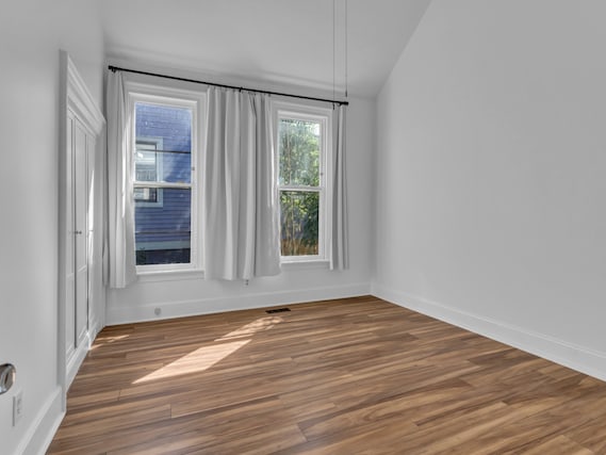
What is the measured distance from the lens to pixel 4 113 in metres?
1.43

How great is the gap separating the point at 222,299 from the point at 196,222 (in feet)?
3.08

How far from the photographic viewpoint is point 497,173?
10.7 feet

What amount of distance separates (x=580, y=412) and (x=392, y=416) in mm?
1080

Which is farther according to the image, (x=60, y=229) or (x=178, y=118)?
(x=178, y=118)

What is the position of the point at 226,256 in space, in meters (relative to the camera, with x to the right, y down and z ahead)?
(-0.86, 0.32, 4.13)

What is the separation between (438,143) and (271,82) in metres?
2.07

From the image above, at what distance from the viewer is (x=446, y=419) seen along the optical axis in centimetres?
200

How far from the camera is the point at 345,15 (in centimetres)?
390

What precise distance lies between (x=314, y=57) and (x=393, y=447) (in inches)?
154

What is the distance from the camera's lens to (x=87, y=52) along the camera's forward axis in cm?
282

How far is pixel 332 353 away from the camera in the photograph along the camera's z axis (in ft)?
9.81

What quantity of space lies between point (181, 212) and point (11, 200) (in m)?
2.72

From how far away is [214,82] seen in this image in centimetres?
417

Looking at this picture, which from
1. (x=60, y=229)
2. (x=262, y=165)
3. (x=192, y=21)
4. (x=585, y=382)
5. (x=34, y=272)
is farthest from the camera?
(x=262, y=165)

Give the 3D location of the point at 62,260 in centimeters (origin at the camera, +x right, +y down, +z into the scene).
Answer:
(-135, 19, 208)

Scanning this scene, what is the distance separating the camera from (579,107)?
8.63ft

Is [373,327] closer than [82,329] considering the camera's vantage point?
No

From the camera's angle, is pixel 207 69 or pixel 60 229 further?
pixel 207 69

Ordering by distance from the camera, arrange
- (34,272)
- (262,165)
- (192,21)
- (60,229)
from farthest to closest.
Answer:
(262,165) > (192,21) > (60,229) > (34,272)

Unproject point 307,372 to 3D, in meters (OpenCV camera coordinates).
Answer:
(0.03, 1.04, 2.63)

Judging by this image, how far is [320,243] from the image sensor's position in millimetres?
4896

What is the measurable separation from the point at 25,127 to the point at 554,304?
3.55 metres
